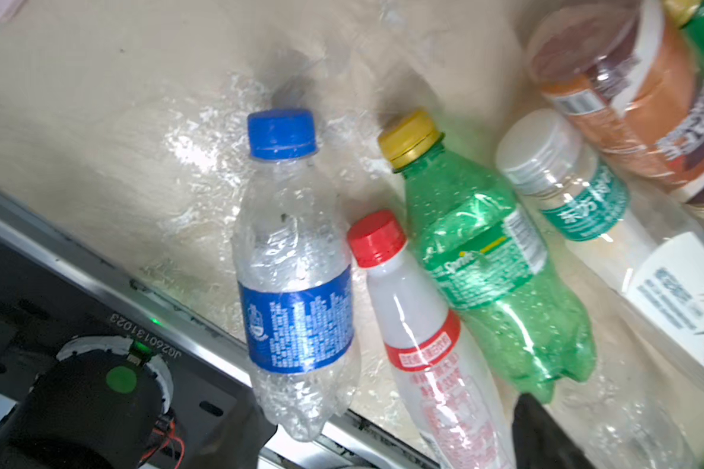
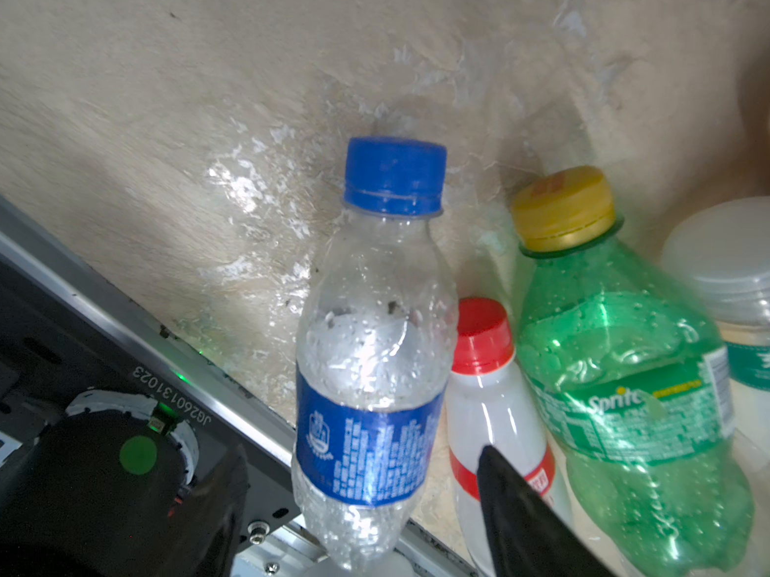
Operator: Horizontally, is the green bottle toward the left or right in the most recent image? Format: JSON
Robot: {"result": "right"}
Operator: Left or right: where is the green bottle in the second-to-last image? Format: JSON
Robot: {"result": "right"}
